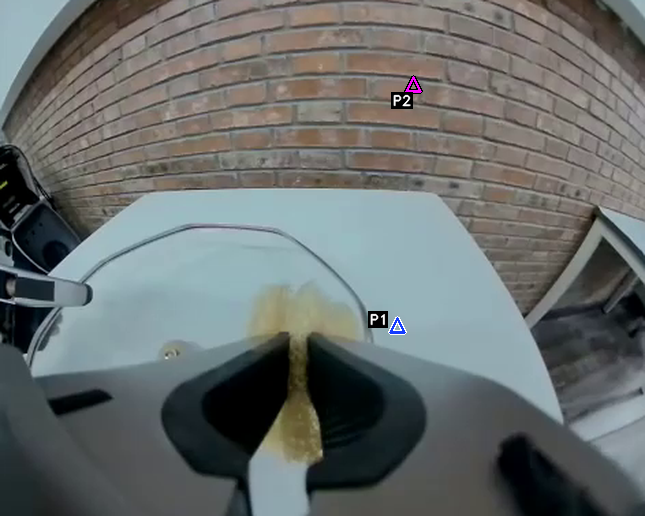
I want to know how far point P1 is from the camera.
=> 22.1 centimetres
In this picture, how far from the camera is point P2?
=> 37.5 centimetres
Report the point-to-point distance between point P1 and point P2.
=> 52.3 centimetres
